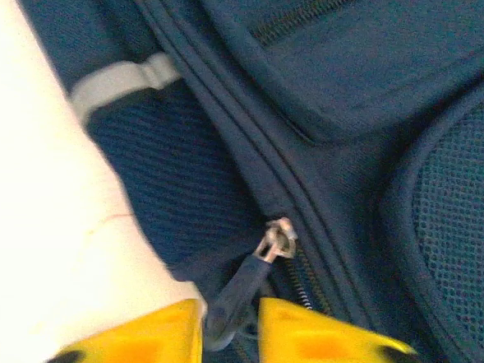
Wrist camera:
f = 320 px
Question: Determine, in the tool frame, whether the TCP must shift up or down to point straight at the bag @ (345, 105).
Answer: up

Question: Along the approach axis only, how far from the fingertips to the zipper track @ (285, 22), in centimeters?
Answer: 5.6

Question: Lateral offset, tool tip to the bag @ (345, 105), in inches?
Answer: right by 1.5

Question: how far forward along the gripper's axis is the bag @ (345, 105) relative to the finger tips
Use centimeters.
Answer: 4.2

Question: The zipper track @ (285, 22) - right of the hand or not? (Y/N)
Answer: Y.

